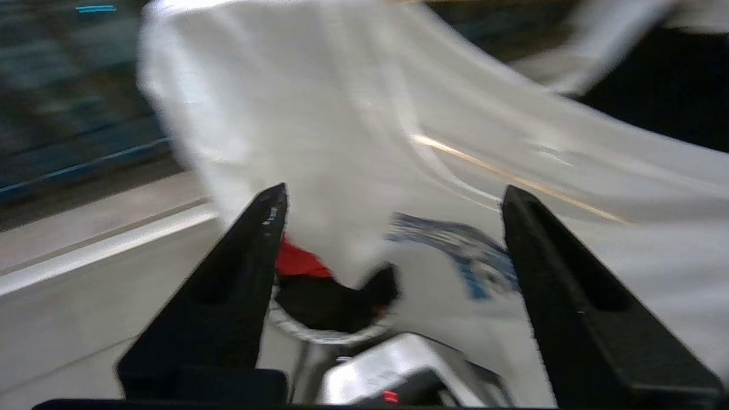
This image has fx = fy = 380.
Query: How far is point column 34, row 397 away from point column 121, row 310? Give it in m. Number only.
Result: 0.290
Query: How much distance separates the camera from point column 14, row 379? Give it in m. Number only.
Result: 1.007
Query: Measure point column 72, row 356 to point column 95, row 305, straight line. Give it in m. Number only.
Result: 0.143
